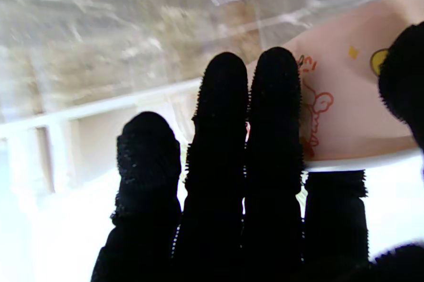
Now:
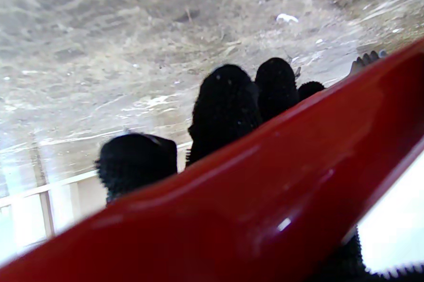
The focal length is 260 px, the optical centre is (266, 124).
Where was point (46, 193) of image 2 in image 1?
[44, 129]
